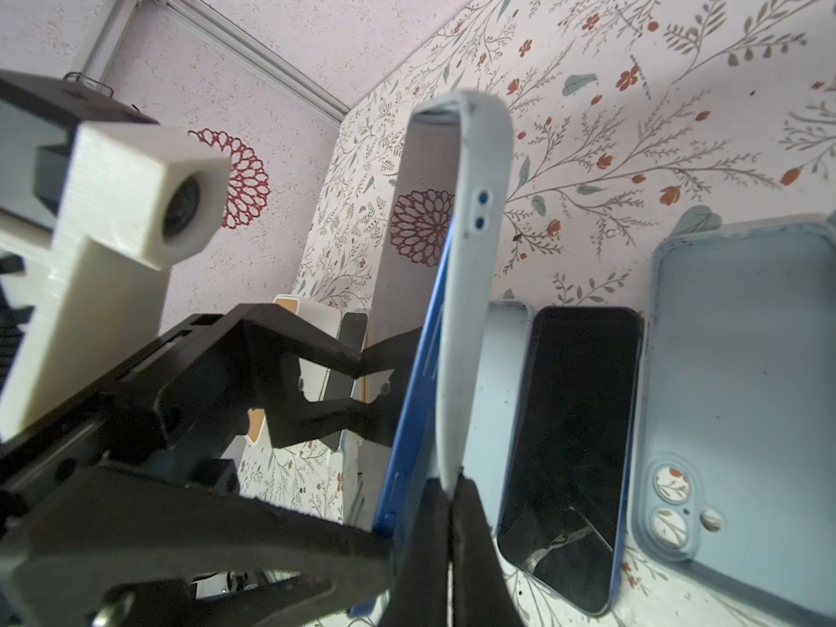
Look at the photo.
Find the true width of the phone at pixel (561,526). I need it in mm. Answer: Roughly 71 millimeters.
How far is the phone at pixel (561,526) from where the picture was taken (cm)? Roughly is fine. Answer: Roughly 20 centimeters.
